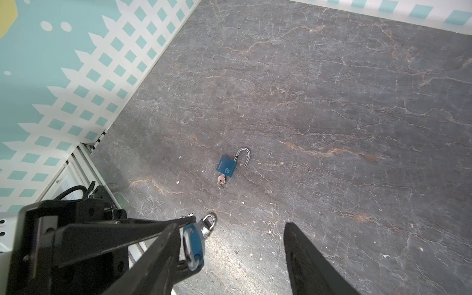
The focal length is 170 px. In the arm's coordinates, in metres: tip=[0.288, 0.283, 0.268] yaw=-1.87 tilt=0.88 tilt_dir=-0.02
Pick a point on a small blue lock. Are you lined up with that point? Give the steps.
Small blue lock: pixel (227, 165)
Where the gripper would land if lowered straight down: (271, 216)
Offset right in the picture ≈ -0.088 m
Offset up in the picture ≈ 0.099 m
Picture right, in the arm's axes = (cos(yaw), sin(yaw)) = (cos(-1.87), sin(-1.87)) = (-0.295, -0.956)
Picture up, in the arm's axes = (-sin(yaw), cos(yaw)) = (0.956, -0.295)
Move = offset right × picture right + offset up × picture up = -0.088 × (-0.295, -0.956) + 0.099 × (0.956, -0.295) = (0.121, 0.055) m
New position = tip + move = (0.288, 0.283) + (0.121, 0.055) = (0.409, 0.338) m
Length of the move = √(0.121² + 0.055²) = 0.133 m
Lined up (within 0.02 m)? 0.133 ≥ 0.02, so no
